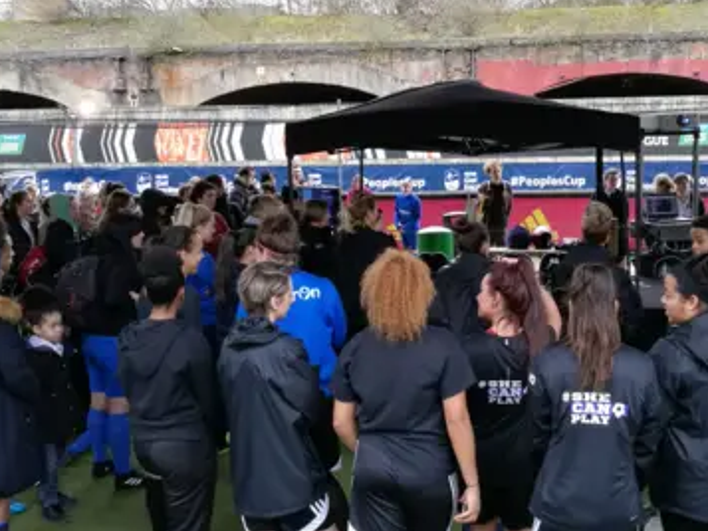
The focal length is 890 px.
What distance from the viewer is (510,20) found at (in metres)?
27.3

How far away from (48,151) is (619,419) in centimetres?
1801

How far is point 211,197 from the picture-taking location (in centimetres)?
844

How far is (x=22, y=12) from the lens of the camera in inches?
1376

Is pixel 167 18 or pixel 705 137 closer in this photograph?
pixel 705 137

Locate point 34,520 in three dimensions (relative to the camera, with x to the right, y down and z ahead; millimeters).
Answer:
(-2054, 1634, 6127)

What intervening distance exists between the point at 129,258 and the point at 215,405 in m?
2.24

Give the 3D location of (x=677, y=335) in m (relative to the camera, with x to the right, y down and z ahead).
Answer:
(1.34, 0.29, 3.64)

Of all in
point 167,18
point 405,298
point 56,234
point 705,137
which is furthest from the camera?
point 167,18

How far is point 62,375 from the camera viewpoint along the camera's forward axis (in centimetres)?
518

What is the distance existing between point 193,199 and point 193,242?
2924mm

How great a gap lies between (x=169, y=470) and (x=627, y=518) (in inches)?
78.0

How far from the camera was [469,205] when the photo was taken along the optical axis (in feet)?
54.1

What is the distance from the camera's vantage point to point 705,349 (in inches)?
140

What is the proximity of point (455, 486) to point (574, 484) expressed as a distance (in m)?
0.83

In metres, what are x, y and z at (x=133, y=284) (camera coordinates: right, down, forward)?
(-1.45, 0.11, 6.05)

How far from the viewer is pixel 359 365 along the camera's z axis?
3.62 metres

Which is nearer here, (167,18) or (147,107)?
(147,107)

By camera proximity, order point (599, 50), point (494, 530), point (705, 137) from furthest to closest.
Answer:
point (599, 50)
point (705, 137)
point (494, 530)

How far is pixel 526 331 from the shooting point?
4075 mm

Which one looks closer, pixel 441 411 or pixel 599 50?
pixel 441 411

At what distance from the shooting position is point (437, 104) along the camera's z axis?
269 inches

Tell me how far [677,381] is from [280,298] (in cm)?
169
